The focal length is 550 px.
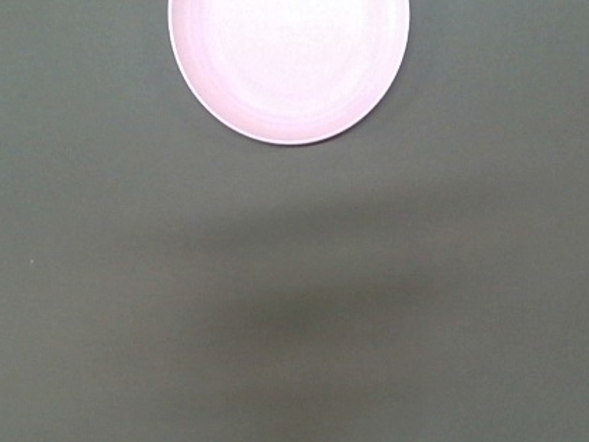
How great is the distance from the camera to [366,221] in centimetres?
51.9

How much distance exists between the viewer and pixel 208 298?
0.54 m

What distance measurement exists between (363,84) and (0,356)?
1.502 feet

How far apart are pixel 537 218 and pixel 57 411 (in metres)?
0.53

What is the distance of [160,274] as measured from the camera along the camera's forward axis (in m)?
0.54

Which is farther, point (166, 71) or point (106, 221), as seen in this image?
point (106, 221)

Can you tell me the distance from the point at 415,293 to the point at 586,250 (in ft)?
0.55

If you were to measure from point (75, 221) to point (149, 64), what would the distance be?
0.541 feet

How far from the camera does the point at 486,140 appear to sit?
19.62 inches

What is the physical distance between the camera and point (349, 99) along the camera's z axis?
19.04 inches

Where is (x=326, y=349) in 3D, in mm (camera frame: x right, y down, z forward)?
(32, 131, 550)

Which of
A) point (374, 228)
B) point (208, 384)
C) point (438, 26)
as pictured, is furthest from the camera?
point (208, 384)

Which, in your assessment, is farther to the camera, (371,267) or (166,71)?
(371,267)

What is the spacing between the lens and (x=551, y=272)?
523mm

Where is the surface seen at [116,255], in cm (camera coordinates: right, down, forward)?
(-17.3, 3.4, 53.8)

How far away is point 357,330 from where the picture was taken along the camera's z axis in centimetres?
54.4

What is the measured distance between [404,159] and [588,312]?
0.24 metres

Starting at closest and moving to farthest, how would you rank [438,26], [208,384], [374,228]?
1. [438,26]
2. [374,228]
3. [208,384]

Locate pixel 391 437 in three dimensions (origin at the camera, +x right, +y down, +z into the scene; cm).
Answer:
(10.4, 23.2, 57.0)

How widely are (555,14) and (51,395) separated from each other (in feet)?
2.00

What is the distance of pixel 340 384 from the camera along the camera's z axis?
559 millimetres

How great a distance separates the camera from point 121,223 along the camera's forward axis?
0.53 metres

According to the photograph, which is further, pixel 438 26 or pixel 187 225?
pixel 187 225
